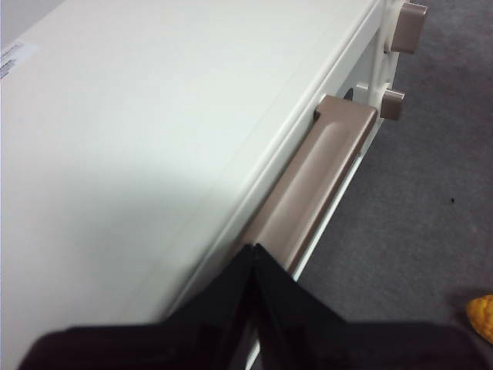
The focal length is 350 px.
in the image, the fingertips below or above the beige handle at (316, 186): below
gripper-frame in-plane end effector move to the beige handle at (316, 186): 0.025m to the right / 0.022m up
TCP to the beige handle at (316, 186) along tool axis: 0.025m
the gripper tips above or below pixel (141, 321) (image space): above
